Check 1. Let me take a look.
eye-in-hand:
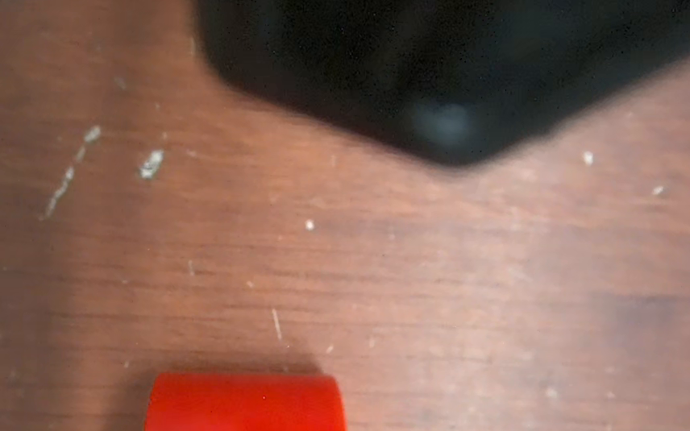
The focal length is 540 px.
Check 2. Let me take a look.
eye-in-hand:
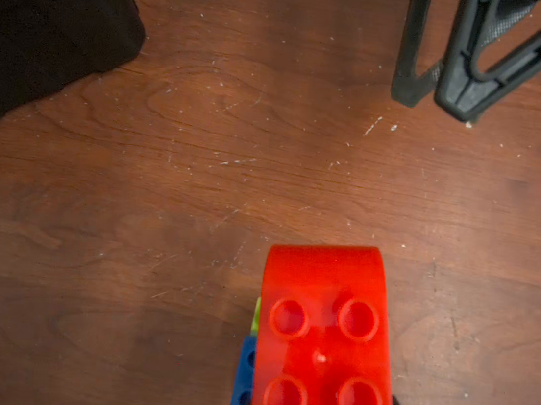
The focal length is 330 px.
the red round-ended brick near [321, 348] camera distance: 7.1 centimetres
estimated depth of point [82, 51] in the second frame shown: 23.0 centimetres
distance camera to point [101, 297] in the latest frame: 22.6 centimetres
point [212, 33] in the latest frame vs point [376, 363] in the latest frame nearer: Point [376, 363] in the latest frame
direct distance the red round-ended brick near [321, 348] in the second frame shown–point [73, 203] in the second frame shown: 22.2 centimetres
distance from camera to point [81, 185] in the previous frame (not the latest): 10.0 centimetres
